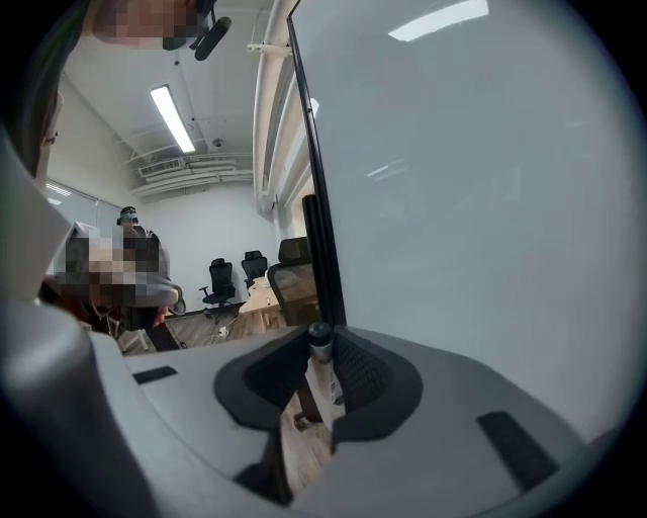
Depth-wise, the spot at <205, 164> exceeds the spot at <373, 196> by 2.0 m.
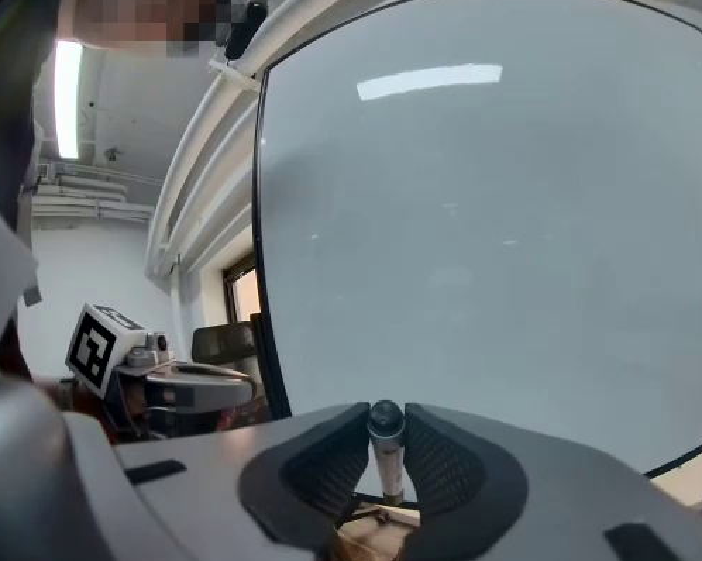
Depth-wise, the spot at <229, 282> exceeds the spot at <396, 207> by 2.1 m.
